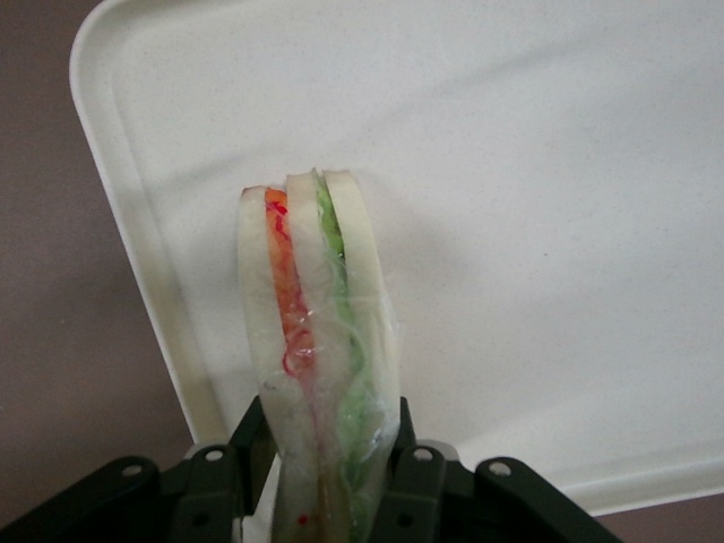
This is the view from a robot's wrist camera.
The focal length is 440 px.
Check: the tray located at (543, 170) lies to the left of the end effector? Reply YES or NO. NO
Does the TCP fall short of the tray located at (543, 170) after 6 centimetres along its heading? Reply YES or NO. NO
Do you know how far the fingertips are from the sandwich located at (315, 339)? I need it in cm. That's about 4.5 centimetres.
